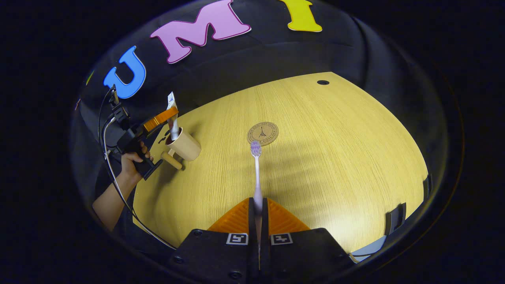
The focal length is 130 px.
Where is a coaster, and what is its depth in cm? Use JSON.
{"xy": [262, 133], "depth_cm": 35.0}
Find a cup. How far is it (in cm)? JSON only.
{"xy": [184, 145], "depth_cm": 33.7}
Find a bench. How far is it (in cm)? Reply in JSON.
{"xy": [339, 157], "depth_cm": 22.4}
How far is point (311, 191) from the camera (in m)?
0.21
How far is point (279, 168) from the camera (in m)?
0.26
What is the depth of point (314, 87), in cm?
41.4
